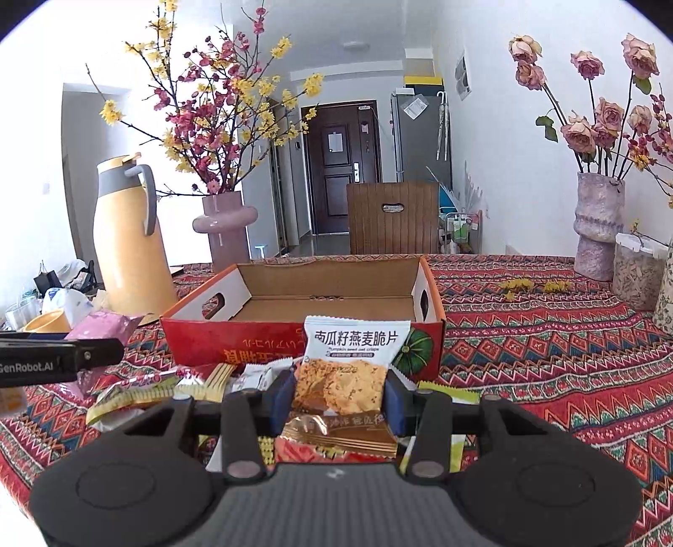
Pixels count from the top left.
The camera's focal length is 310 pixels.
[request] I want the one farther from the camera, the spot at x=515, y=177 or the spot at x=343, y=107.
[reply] spot at x=343, y=107
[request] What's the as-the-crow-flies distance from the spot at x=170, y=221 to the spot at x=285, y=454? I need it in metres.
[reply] 3.22
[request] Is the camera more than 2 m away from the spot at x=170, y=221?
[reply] yes
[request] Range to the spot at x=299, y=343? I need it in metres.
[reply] 0.31
